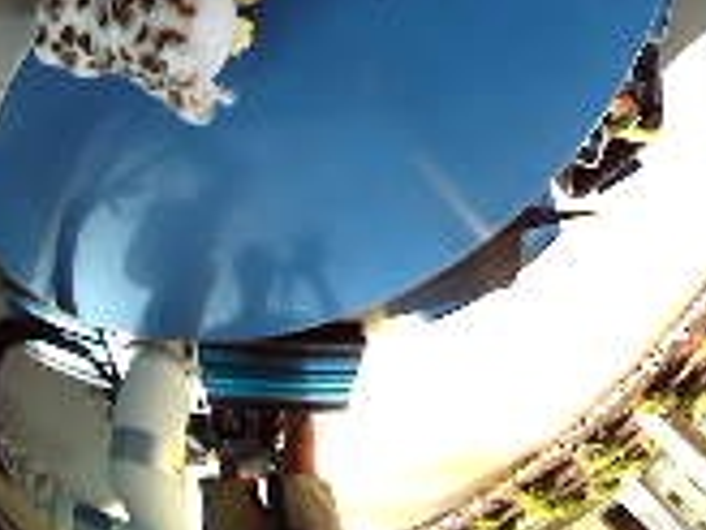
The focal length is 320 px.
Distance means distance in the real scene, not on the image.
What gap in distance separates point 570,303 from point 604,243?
17.63 inches

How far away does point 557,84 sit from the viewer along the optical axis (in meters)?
0.237

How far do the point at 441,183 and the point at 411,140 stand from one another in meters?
0.056

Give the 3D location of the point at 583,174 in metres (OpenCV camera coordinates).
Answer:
(0.746, -0.261, 0.852)

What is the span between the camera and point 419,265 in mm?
353

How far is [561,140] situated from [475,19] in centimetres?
17.0

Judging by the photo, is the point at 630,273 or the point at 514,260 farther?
the point at 630,273

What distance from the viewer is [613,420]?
339.9 cm

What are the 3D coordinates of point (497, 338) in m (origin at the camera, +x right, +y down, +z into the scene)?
(0.769, 0.446, 1.743)

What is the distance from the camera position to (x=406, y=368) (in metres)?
1.697

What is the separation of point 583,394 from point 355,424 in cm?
234.9

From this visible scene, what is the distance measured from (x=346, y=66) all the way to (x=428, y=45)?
6.9 cm

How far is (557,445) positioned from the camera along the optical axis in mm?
3354

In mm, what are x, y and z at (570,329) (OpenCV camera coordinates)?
(1418, 538, 1941)

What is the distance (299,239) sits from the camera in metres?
0.312

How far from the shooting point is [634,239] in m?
1.583

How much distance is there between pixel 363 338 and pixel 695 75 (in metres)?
2.243

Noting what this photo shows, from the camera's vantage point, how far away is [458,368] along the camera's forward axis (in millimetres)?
1811

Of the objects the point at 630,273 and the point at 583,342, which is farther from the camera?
the point at 583,342

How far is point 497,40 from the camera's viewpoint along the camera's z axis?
0.688 ft

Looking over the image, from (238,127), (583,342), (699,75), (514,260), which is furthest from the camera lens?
(583,342)

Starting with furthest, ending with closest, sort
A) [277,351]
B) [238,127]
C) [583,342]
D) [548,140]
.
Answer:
[583,342], [277,351], [548,140], [238,127]

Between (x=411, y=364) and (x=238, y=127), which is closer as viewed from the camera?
(x=238, y=127)
